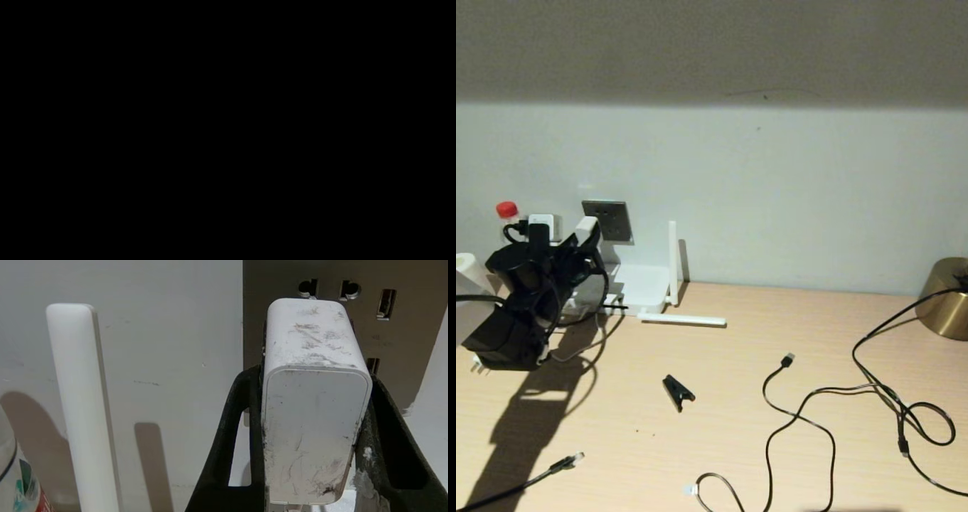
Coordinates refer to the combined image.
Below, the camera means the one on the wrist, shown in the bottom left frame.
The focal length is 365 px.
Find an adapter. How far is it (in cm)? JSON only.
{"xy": [312, 402], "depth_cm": 10.0}
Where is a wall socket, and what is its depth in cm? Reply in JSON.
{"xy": [397, 272], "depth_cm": 15.3}
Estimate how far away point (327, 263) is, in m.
0.15
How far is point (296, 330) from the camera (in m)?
0.11
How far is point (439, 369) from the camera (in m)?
0.20
